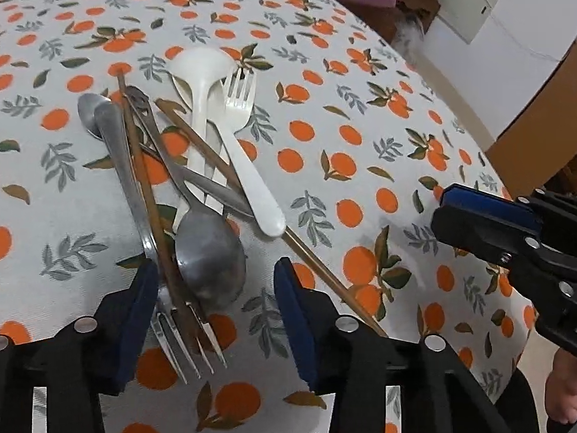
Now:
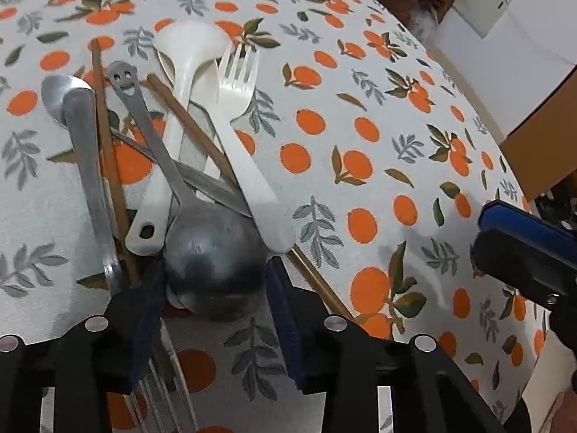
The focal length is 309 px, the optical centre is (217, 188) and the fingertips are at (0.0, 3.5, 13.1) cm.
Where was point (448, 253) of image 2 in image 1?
[429, 236]
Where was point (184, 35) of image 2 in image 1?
[196, 60]
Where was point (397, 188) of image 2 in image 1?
[379, 182]
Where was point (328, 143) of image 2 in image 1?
[317, 147]
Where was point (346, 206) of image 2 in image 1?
[335, 197]
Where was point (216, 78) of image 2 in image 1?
[223, 97]
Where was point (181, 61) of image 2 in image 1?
[196, 83]
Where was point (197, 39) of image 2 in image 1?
[207, 63]
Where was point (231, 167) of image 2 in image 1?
[235, 172]
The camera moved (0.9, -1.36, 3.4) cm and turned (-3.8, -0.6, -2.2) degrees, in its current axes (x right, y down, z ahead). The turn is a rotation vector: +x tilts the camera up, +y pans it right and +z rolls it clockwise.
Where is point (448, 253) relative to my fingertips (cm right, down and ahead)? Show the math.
In image 1: (429, 236)
Lens distortion: too large to triangulate
Depth by eye ≈ 15.8 cm
Right of the camera ≈ 15.3 cm
Down from the camera ≈ 4.3 cm
Offset = (right, down, depth) - fingertips = (15.3, 4.3, 15.8) - (0.0, 3.5, 13.1) = (15.3, 0.8, 2.7) cm
Between the fingers? no
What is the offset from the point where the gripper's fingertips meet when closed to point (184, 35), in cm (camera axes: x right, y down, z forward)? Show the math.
In image 1: (196, 60)
Lens distortion: too large to triangulate
Depth by eye ≈ 17.2 cm
Right of the camera ≈ -2.0 cm
Down from the camera ≈ -9.4 cm
Offset = (right, down, depth) - fingertips = (-2.0, -9.4, 17.2) - (0.0, 3.5, 13.1) = (-2.0, -12.9, 4.1) cm
Between the fingers? no
